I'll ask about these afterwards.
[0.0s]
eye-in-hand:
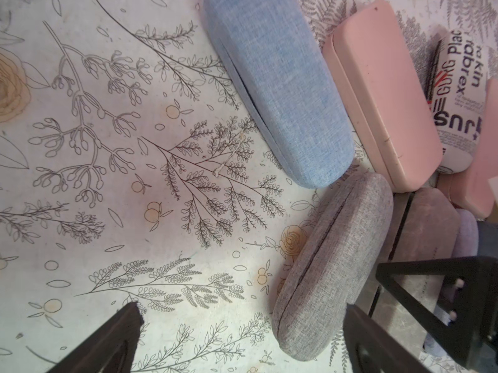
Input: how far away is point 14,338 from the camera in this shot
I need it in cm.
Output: 11.6 cm.
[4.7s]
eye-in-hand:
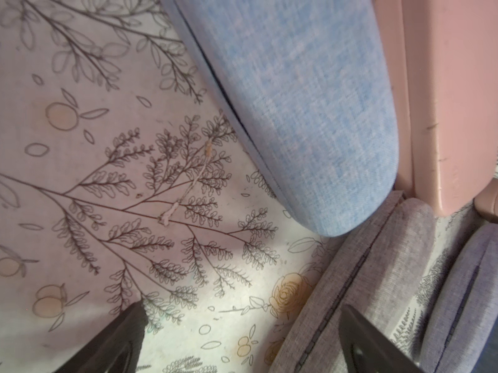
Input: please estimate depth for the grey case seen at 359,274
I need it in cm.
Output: 11.3 cm.
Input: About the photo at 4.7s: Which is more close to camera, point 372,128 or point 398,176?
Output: Point 372,128 is closer to the camera.
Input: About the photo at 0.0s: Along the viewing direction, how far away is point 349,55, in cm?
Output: That's 18.8 cm.
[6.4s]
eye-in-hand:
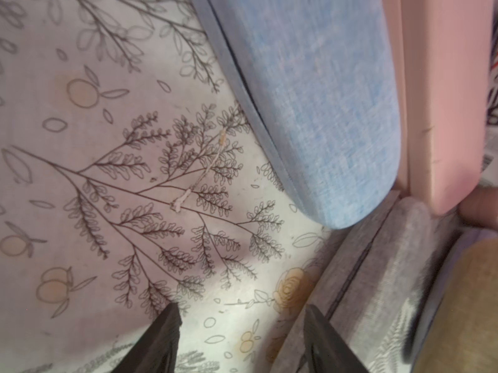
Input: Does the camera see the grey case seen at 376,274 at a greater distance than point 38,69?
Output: yep
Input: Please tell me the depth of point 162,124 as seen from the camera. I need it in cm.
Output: Roughly 8.7 cm from the viewpoint.
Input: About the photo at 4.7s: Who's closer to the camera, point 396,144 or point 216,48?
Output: Closer: point 216,48
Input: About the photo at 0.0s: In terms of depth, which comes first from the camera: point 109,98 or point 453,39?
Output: That would be point 109,98.
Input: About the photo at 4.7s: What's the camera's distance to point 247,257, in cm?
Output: 11.4 cm from the camera.
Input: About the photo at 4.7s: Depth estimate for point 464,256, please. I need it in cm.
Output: About 19.5 cm from the camera.
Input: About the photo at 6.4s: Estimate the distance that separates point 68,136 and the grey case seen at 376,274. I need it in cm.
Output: Around 15.0 cm, point to point.
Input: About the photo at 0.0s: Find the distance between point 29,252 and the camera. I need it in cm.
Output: I'd say 11.9 cm.
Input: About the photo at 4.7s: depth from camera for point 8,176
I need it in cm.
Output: Approximately 7.1 cm.
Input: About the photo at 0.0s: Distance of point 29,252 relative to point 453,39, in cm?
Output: About 42.5 cm apart.
